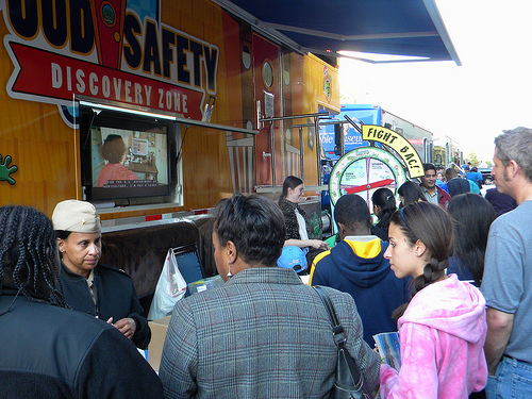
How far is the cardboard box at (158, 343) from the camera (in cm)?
294.9
